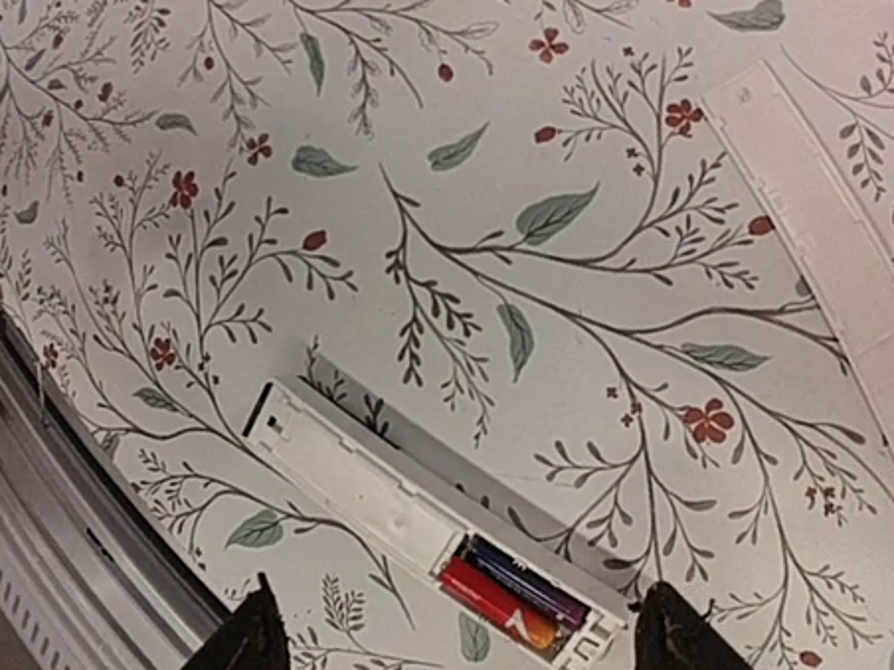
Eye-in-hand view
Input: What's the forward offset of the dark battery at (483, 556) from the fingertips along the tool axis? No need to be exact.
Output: 8cm
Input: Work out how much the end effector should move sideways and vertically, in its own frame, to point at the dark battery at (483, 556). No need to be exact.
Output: 1cm right, 8cm down
